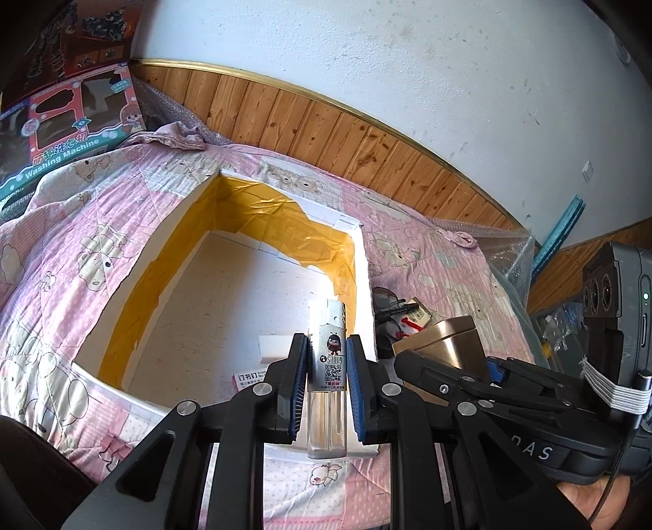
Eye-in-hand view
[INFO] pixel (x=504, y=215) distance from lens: 0.815 m
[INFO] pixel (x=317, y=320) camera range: 0.122 m
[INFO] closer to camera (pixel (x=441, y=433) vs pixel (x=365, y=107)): pixel (x=441, y=433)
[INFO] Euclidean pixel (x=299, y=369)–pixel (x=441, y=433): 0.058 m
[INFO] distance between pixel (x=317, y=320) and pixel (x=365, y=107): 0.686 m
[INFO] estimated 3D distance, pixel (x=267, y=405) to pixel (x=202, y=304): 0.263 m
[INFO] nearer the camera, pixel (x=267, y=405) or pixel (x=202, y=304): pixel (x=267, y=405)
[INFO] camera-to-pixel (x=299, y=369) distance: 0.094 m
